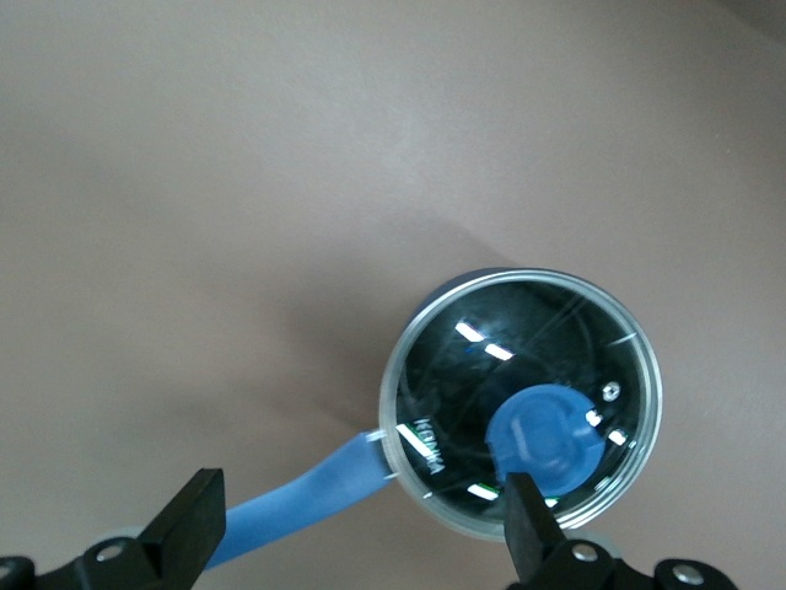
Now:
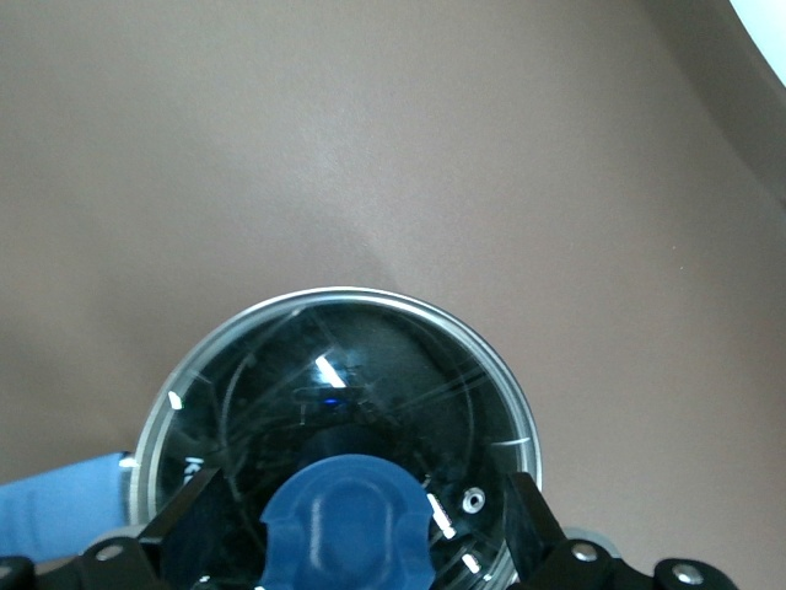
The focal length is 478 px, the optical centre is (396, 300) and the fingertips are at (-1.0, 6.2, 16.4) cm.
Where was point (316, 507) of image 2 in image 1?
[516, 424]
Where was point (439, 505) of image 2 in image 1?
[590, 401]
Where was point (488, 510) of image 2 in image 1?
[623, 395]
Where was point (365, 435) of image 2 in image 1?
[521, 370]
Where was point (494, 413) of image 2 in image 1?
[601, 323]
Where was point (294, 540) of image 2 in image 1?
[509, 447]
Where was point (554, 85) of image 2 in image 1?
[571, 40]
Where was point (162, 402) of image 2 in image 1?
[387, 391]
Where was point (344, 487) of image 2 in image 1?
[529, 408]
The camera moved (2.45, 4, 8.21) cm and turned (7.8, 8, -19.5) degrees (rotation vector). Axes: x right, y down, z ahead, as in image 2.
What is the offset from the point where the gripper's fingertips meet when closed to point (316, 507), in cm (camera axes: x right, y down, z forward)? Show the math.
Same point in image 1: (516, 424)
Lens distortion: small
Corrected for the turn = (516, 424) rotated by (-7.8, -8, 19.5) degrees = (392, 516)
Disparity in x = 392 − 316 = 76 px
Pixels from centre = 392 − 396 = -4 px
Depth = (focal length × move right − pixels from centre × move ahead) / disparity = (478 × 2.45 − (-4) × 8.21) / 76 = (1171.1 − (-32.84)) / 76 = 1203.94 / 76 = 15.8 cm
Right of the camera = (x − centre x) × depth / focal length = (316 − 396) × 15.8 / 478 = -2.6 cm
Down from the camera = (y − centre y) × depth / focal length = (507 − 300) × 15.8 / 478 = 6.8 cm
From the fingertips = (right, down, depth) − fingertips = (-2.6, 6.8, 15.8) − (-1.0, 6.2, 16.4) = (-1.6, 0.6, -0.6) cm
Between the fingers? yes
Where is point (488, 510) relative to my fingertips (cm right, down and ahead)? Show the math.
Same point in image 1: (623, 395)
Lens distortion: small, but the parallax is too slight for a reliable depth
Estimated depth ≈ 20.5 cm
Right of the camera = (x − centre x) × depth / focal length = (488 − 396) × 20.5 / 478 = 3.9 cm
Down from the camera = (y − centre y) × depth / focal length = (510 − 300) × 20.5 / 478 = 9.0 cm
From the fingertips = (right, down, depth) − fingertips = (3.9, 9.0, 20.5) − (-1.0, 6.2, 16.4) = (4.9, 2.8, 4.1) cm
Between the fingers? no
